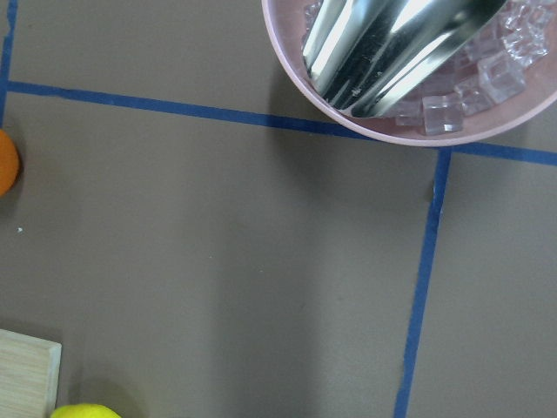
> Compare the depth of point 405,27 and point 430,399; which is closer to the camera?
Point 405,27, it seems.
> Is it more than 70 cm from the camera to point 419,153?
no
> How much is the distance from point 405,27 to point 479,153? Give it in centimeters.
approx 12.4 cm
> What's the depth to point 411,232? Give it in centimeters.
It's roughly 33.2 cm from the lens.
